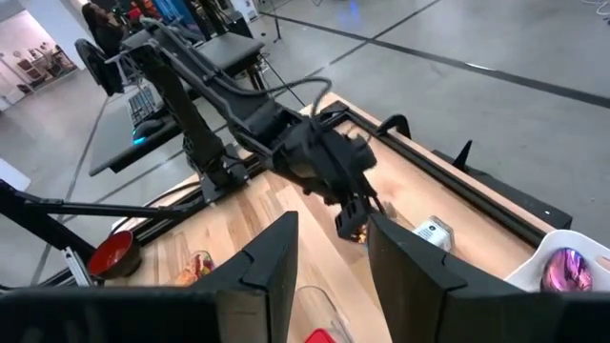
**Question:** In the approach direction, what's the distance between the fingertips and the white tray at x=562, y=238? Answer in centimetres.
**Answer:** 21.5cm

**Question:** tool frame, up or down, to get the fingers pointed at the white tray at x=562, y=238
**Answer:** down

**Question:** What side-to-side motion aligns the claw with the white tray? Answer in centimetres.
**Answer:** 29.1cm right

